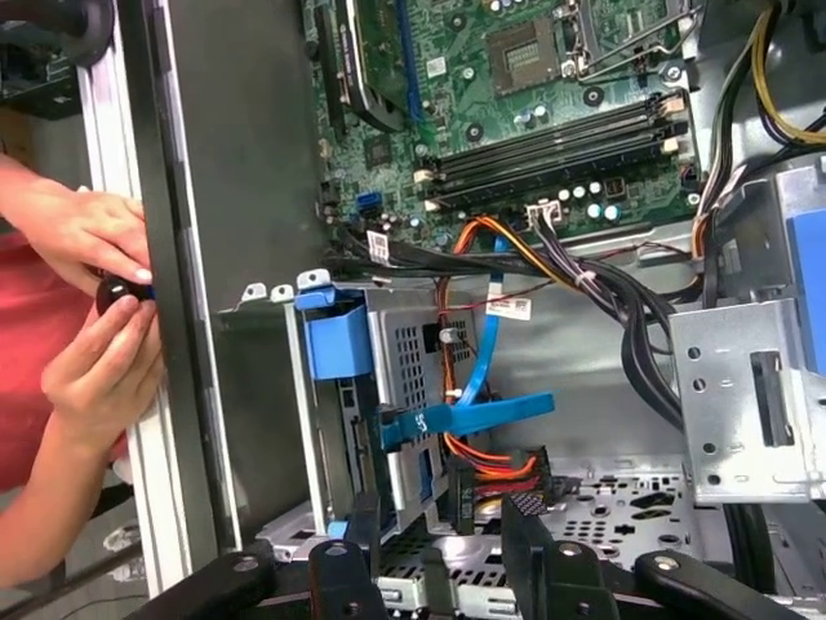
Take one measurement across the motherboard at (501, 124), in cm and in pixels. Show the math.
Actual span ≈ 25.1 cm
Edges: (318, 124), (689, 124)
Span in pixels = 689 − 318 = 371 px
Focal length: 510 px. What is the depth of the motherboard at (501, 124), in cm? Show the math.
Depth = focal length × actual span / span in pixels = 510 × 25.1 / 371 = 34.5 cm
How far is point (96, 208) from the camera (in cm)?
46.3
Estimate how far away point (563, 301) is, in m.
0.336
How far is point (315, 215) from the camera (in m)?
0.370
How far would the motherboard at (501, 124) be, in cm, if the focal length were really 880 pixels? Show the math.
Depth = focal length × actual span / span in pixels = 880 × 25.1 / 371 = 59.5 cm
